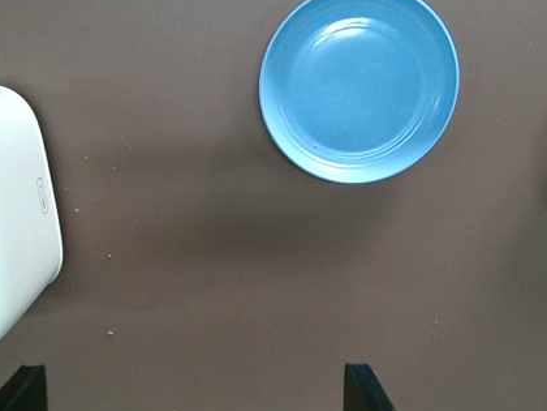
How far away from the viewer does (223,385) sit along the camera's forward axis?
635mm

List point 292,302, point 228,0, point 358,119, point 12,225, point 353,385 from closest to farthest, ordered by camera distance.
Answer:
point 353,385 < point 12,225 < point 228,0 < point 358,119 < point 292,302

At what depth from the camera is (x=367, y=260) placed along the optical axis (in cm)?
59.4

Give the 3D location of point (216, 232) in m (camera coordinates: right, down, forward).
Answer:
(-0.065, 0.031, 0.572)

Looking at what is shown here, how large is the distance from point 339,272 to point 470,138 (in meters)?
0.205

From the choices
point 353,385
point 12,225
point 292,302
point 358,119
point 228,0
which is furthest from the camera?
point 292,302

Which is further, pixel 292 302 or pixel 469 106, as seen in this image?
pixel 292 302

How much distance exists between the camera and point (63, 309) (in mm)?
589

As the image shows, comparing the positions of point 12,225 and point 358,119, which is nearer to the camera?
point 12,225

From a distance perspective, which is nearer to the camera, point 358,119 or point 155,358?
point 358,119

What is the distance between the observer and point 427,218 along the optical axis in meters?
0.583

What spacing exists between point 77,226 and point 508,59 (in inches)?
19.53

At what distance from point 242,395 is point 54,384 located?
0.238 m

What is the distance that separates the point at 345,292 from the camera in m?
0.606

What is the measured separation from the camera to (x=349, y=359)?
0.635 m

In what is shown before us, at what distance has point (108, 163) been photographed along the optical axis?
538 mm

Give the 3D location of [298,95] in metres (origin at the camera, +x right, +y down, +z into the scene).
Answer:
(0.026, -0.114, 0.523)

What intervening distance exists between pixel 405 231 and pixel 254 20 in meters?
0.286

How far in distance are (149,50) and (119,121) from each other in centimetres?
8.2

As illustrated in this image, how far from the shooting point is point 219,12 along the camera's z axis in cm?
49.8

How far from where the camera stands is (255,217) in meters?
0.569

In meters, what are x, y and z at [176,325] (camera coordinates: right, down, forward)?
(-0.117, 0.144, 0.605)

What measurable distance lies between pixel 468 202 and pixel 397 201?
7.8 centimetres
